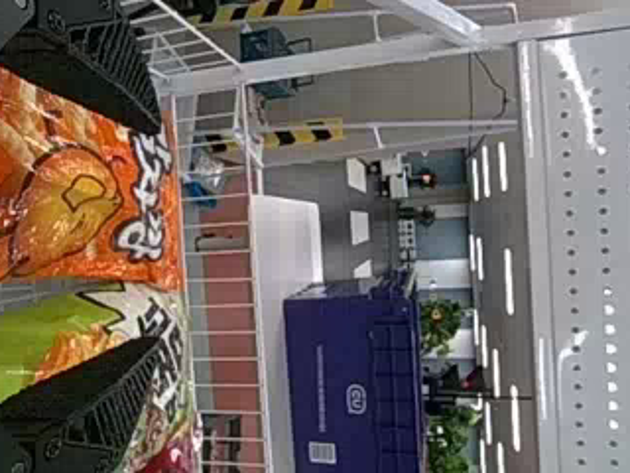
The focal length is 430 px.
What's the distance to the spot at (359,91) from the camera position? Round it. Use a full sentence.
Seen from the camera, the spot at (359,91) lies at a depth of 201 cm.

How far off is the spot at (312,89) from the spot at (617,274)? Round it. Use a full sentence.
Measured in 3D, the distance from the spot at (617,274) to the spot at (312,89) is 190 cm.

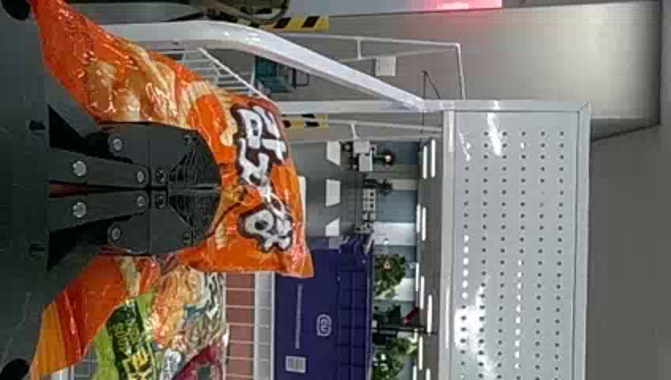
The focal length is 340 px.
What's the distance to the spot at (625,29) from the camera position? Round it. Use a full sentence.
Seen from the camera, the spot at (625,29) lies at a depth of 190 cm.

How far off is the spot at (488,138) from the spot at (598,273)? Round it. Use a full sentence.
Measured in 3D, the distance from the spot at (598,273) to the spot at (488,138) is 266 cm.

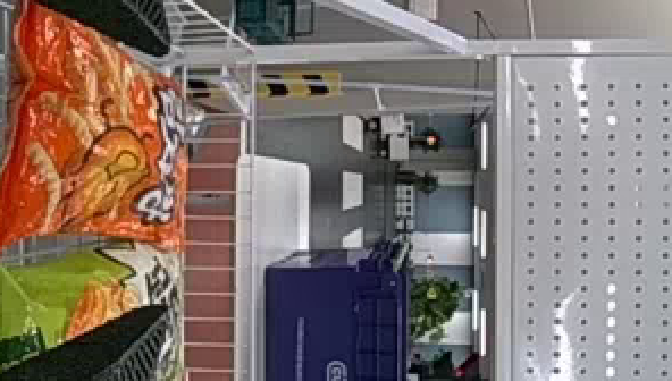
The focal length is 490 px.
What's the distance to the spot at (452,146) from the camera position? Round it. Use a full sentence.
Seen from the camera, the spot at (452,146) lies at a depth of 894 cm.

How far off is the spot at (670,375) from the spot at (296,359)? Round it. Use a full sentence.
Measured in 3D, the distance from the spot at (296,359) to the spot at (670,375) is 87 cm.

